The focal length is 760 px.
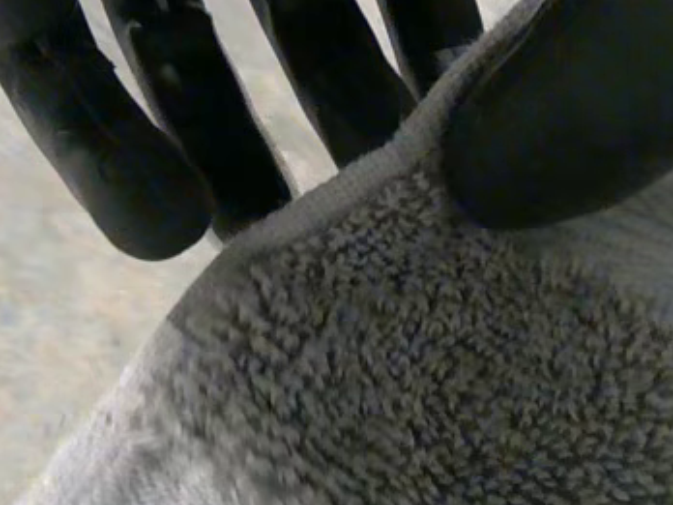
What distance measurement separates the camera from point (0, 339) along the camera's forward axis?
2.003 ft

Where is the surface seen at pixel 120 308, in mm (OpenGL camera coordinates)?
(-181, -47, -648)

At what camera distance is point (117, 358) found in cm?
64.3

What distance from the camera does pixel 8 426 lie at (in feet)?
1.996

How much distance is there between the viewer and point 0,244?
0.614 metres

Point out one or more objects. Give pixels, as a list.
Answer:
- fluffy towel (583,453)

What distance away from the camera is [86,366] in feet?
2.079

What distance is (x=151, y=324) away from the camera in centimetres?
65.5

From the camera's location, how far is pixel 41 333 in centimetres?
62.2

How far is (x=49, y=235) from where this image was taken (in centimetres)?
62.9
